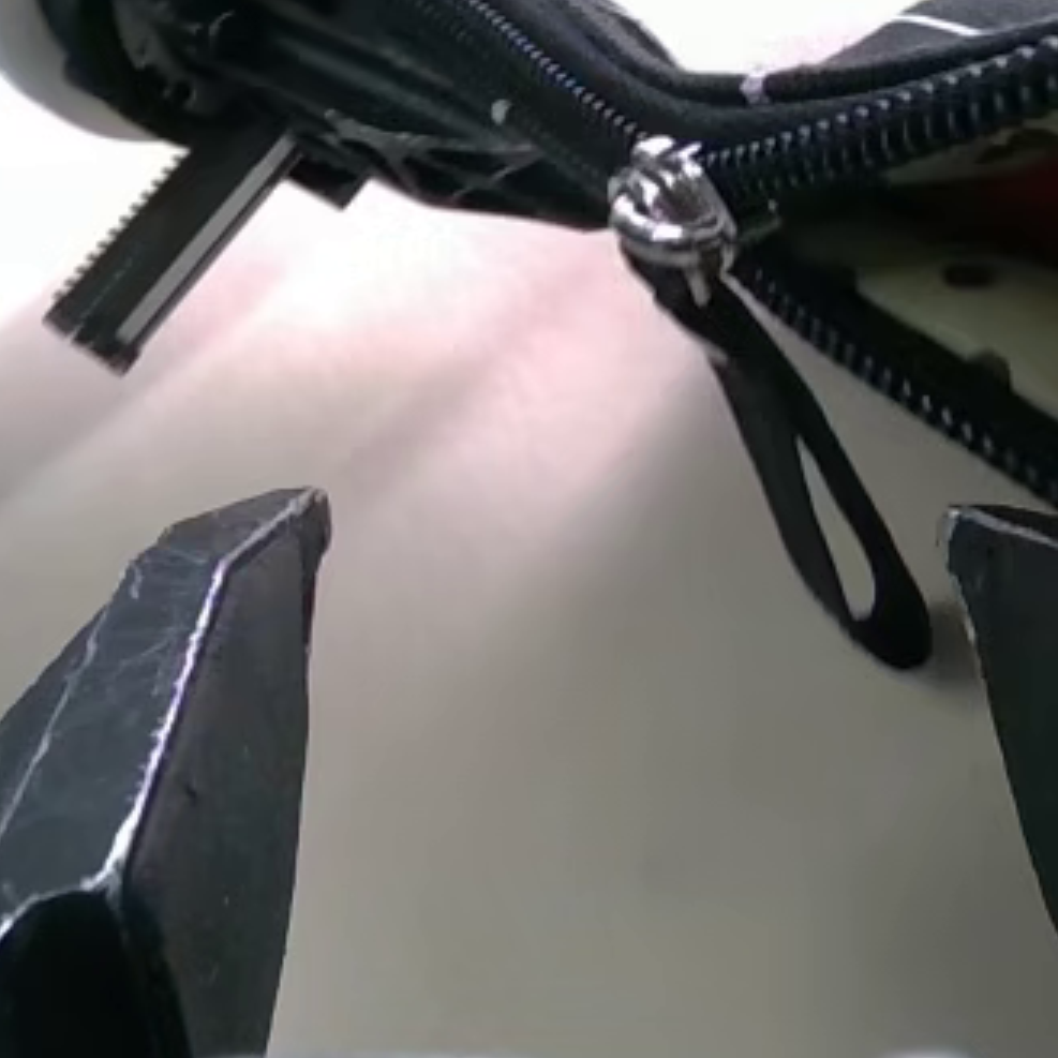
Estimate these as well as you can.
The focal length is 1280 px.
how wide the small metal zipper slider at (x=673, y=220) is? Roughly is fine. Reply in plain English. 11 mm wide.
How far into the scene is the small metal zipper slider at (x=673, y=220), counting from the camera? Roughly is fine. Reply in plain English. That's 100 mm.
